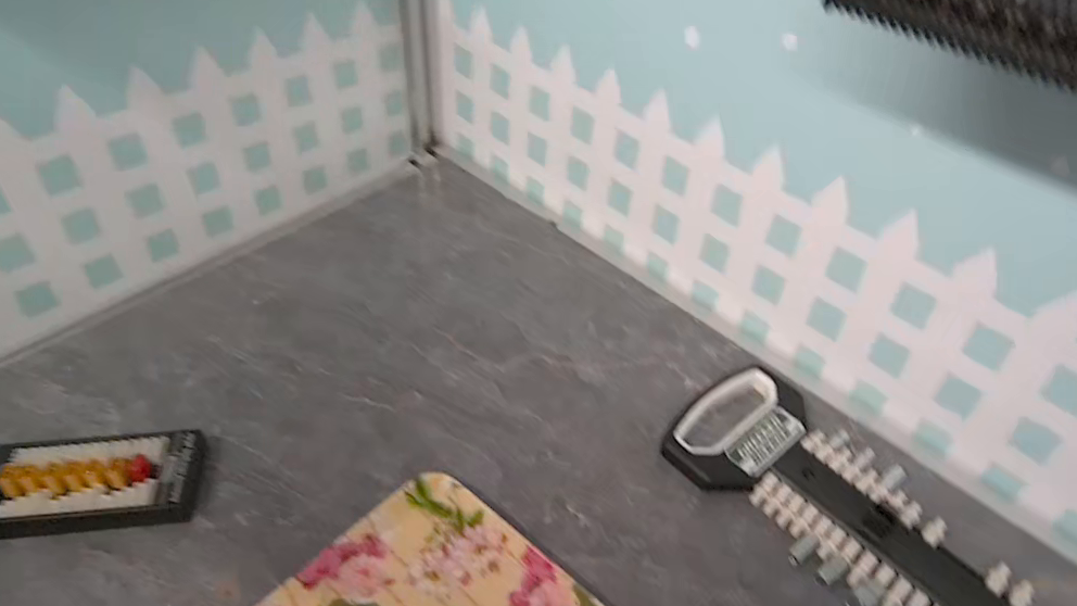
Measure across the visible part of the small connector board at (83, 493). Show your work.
Real span ≈ 6.7 cm
Opposite edges: (79, 439), (87, 530)
Apparent span = √((87 − 79)² + (530 − 439)²) = 91 px
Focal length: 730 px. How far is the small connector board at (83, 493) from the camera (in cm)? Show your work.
Distance = focal length × real span / apparent span = 730 × 6.7 / 91 = 53.7 cm
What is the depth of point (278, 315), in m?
0.666
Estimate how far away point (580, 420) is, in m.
0.603
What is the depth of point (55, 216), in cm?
66.6
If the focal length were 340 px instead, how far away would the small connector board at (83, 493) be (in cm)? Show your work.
Distance = focal length × real span / apparent span = 340 × 6.7 / 91 = 25.0 cm
